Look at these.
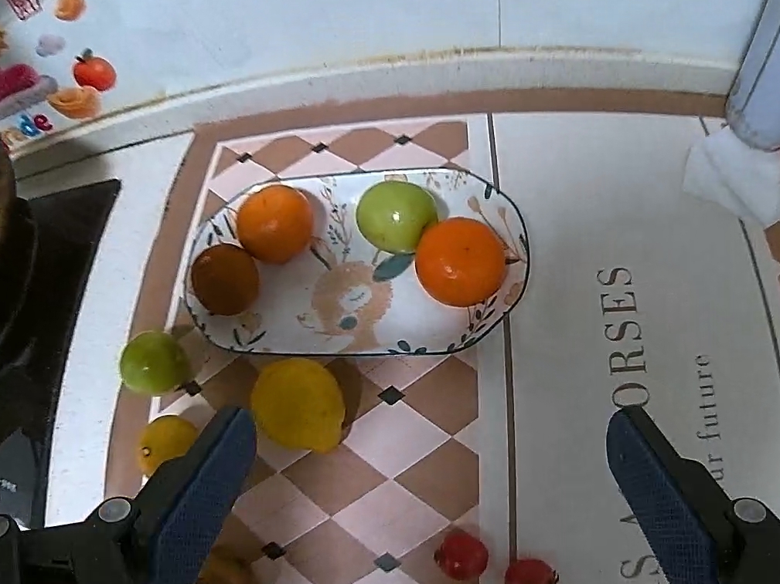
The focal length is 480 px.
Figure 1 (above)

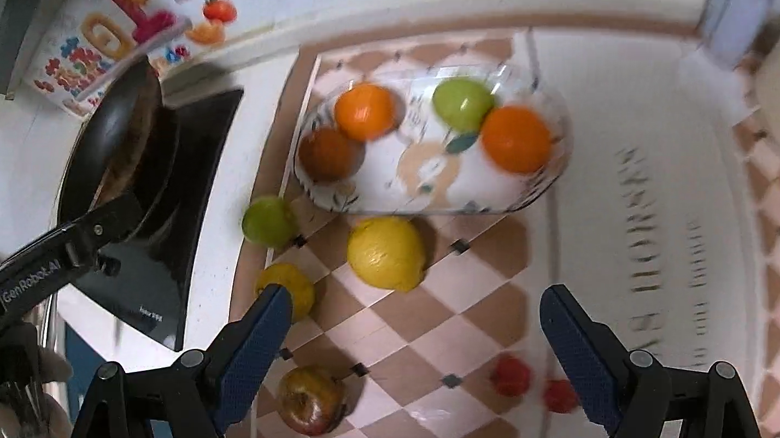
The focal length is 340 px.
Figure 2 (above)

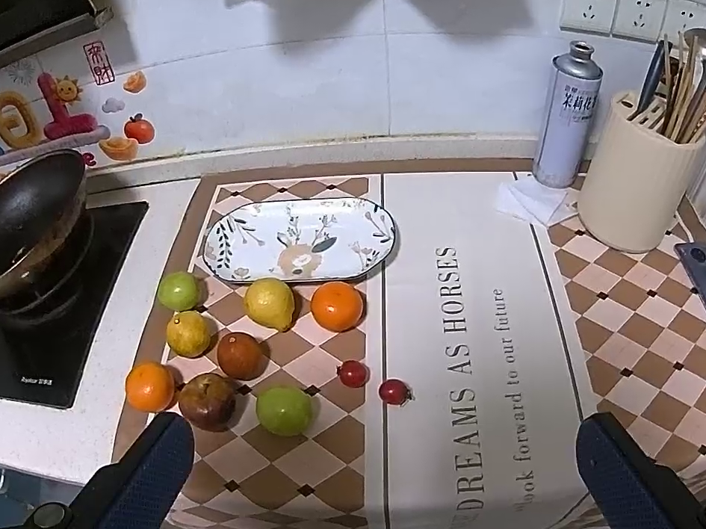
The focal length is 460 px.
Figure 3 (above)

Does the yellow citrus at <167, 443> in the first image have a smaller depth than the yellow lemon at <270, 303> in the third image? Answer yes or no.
yes
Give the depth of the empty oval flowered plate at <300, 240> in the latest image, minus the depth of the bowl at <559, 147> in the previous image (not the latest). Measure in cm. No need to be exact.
37 centimetres
